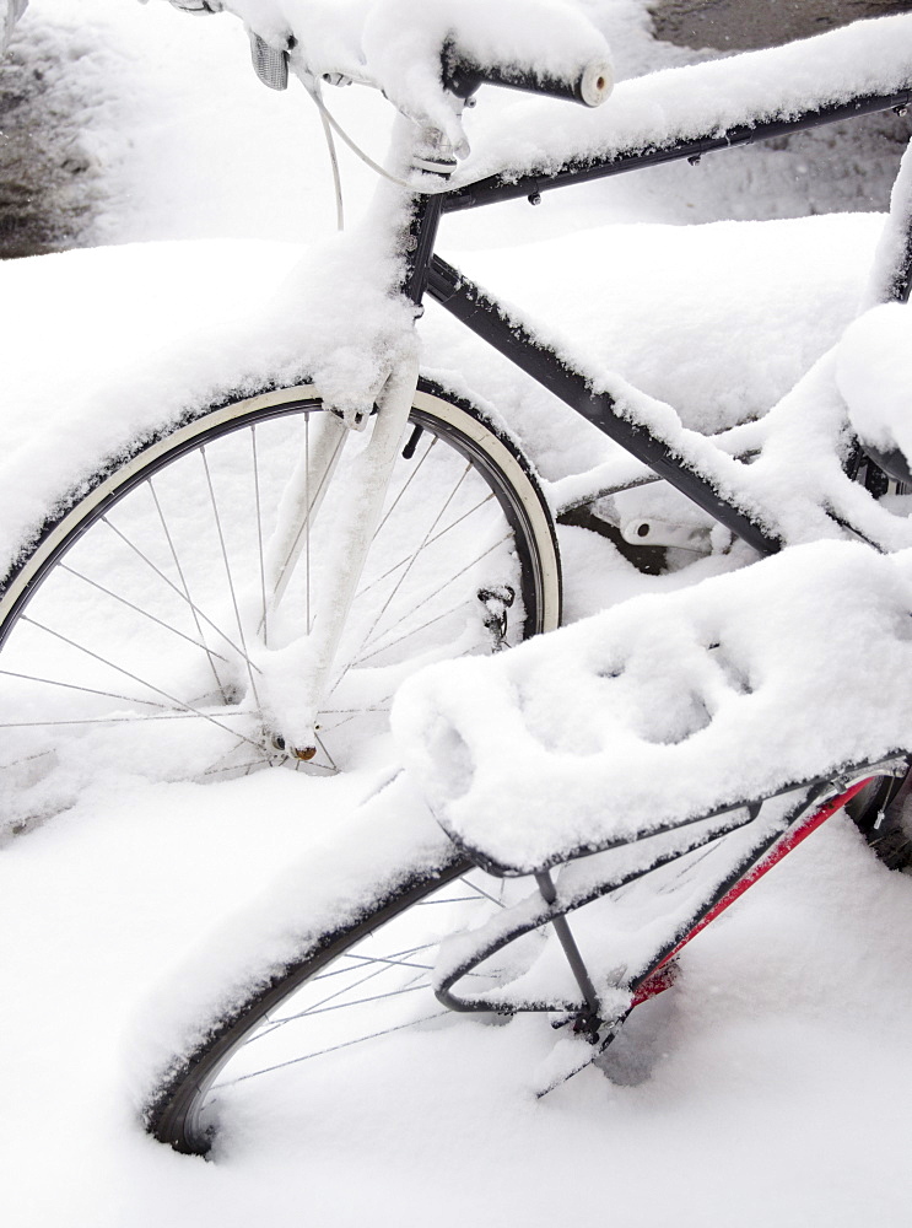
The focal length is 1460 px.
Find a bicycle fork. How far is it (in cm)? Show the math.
Pixel: (349, 556)
Endpoints: (279, 744), (415, 354)
Size in the image = sqrt((415 - 279)^2 + (744 - 354)^2) = 413 px
Actual size ≈ 39.0 cm
Depth = focal length * actual size / size in the image = 1460 * 39.0 / 413 = 137.9 cm
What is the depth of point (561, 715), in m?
0.930
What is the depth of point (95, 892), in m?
1.364
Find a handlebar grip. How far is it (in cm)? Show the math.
Pixel: (527, 80)
Endpoints: (443, 73), (611, 86)
Size in the image = sqrt((611 - 443)^2 + (86 - 73)^2) = 169 px
Actual size ≈ 13.3 cm
Depth = focal length * actual size / size in the image = 1460 * 13.3 / 169 = 114.9 cm
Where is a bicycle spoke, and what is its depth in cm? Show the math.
Pixel: (227, 571)
Endpoints: (203, 448), (257, 704)
Size in the image = sqrt((257 - 203)^2 + (704 - 448)^2) = 262 px
Actual size ≈ 26.3 cm
Depth = focal length * actual size / size in the image = 1460 * 26.3 / 262 = 146.6 cm
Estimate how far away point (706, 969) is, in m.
1.215
